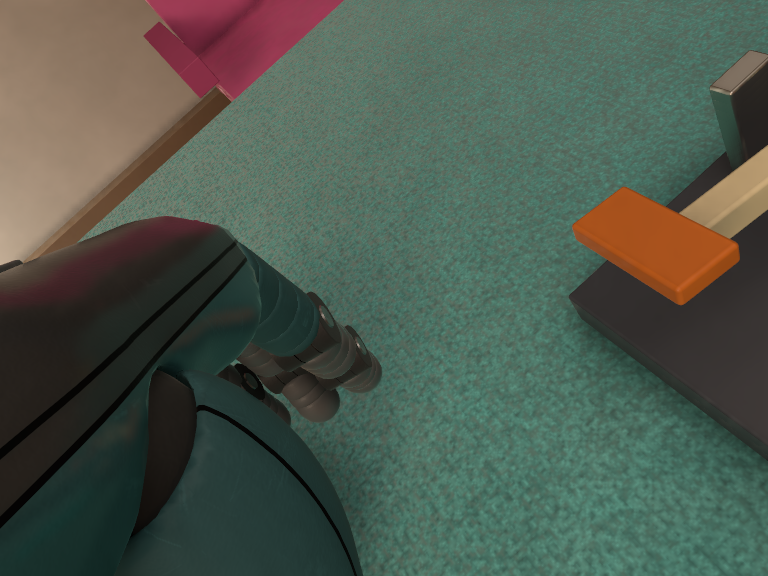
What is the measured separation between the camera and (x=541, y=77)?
0.587m

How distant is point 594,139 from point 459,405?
22.5 cm

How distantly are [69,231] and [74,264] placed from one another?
9.421 feet

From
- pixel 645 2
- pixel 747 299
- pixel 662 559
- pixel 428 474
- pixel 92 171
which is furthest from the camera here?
pixel 92 171

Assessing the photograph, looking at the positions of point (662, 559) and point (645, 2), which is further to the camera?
point (645, 2)

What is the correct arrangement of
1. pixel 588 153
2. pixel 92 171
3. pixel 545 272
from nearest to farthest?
pixel 545 272, pixel 588 153, pixel 92 171

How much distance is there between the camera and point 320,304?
18.4 cm

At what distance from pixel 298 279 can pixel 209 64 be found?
45.51 inches

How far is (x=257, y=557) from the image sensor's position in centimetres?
8.7

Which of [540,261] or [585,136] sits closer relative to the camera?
[540,261]

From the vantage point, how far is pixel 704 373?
1.101 ft

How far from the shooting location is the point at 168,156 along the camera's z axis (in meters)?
2.735

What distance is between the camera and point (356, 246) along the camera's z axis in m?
0.584

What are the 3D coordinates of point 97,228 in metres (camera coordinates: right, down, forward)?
(-0.372, -0.077, 0.899)

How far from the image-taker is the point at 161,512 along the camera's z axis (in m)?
0.083

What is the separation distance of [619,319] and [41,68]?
2601 mm

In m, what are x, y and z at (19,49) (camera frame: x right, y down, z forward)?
(-1.263, -0.826, 2.401)

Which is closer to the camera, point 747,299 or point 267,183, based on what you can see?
point 747,299

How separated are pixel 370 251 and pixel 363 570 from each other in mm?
258

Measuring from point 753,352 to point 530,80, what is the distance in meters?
0.340

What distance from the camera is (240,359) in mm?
202

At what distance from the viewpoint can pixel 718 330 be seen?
1.131 ft

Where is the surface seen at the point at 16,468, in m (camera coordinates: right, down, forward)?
(-0.033, 0.016, 0.062)
